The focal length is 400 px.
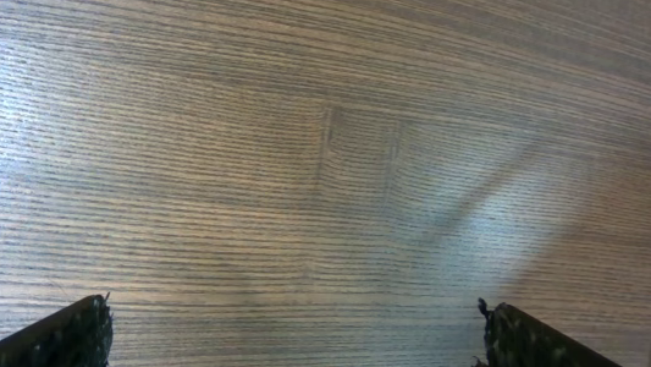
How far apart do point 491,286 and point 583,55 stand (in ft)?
0.470

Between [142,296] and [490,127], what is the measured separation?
7.45 inches

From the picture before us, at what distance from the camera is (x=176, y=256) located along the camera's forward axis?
16.5 centimetres

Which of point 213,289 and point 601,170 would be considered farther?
point 601,170

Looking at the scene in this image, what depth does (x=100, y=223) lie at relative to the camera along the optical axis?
15.4 centimetres

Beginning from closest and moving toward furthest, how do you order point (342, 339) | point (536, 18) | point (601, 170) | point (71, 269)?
1. point (71, 269)
2. point (342, 339)
3. point (536, 18)
4. point (601, 170)

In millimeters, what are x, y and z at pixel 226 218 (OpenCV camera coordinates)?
(-43, 15, 171)

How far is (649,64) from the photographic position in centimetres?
25.3

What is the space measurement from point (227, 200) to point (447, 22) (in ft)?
0.459

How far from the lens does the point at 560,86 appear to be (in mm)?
230

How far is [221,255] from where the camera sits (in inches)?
6.75

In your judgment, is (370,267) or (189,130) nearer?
(189,130)

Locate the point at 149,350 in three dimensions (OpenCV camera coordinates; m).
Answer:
(-0.075, 0.071, 0.164)

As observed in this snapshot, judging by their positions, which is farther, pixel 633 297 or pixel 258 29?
pixel 633 297

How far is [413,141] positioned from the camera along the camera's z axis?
200 mm

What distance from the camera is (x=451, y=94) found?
0.675 feet

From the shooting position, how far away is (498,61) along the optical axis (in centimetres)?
21.4

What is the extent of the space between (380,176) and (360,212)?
20 mm

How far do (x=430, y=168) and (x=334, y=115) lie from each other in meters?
0.058

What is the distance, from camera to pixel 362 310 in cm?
19.7

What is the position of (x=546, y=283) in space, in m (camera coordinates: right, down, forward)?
(0.129, 0.058, 0.237)

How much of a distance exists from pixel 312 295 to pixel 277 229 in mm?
36

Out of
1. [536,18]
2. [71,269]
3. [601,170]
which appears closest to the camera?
[71,269]
